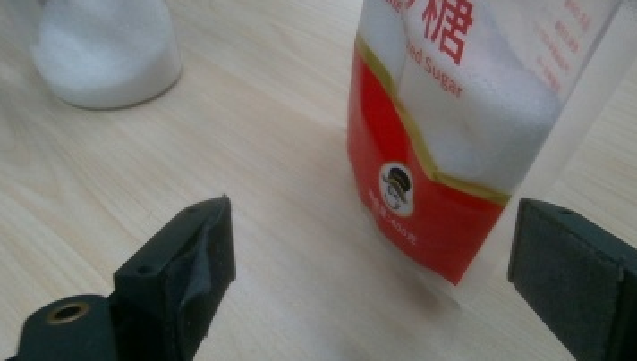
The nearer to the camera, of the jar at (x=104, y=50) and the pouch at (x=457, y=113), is the pouch.
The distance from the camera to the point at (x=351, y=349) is 14cm.
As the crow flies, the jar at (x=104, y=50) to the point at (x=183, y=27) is 11cm.
